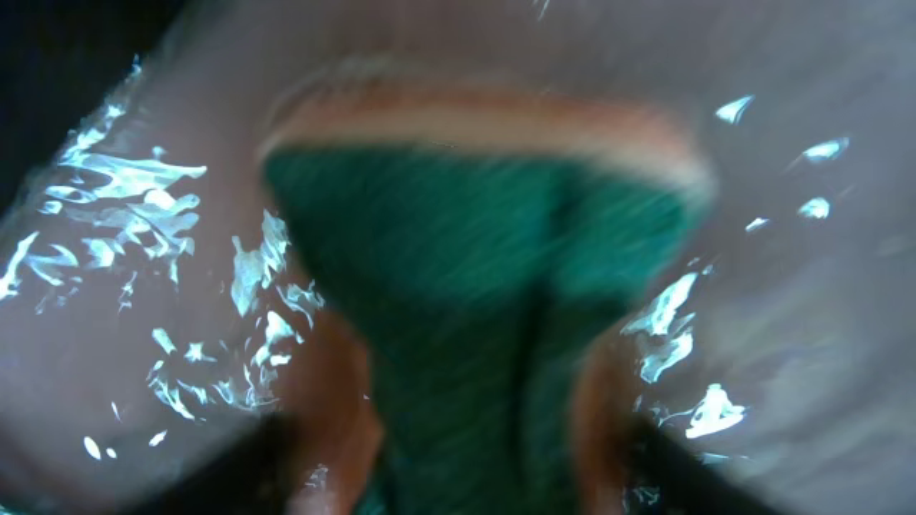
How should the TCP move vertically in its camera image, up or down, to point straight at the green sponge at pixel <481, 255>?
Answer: Up, in the image.
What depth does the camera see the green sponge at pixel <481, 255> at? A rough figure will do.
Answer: That's 8 centimeters.
